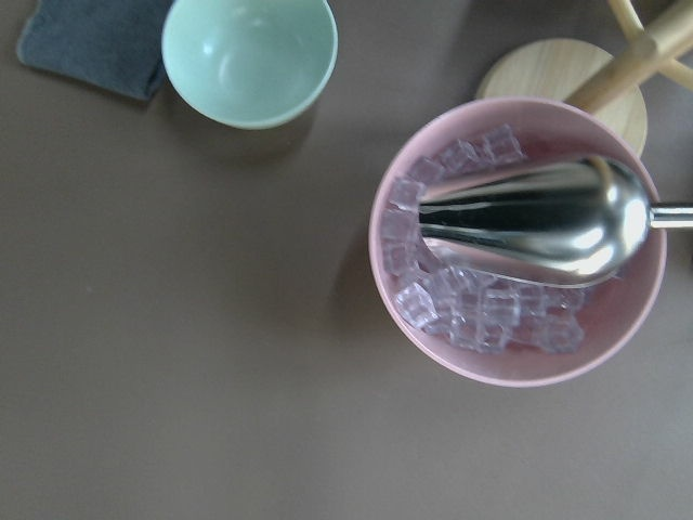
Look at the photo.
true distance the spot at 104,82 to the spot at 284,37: 0.162 meters.
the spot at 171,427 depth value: 0.421 meters.
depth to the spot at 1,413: 0.421 meters.
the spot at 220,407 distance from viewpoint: 0.422 meters.
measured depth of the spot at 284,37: 0.447 meters.
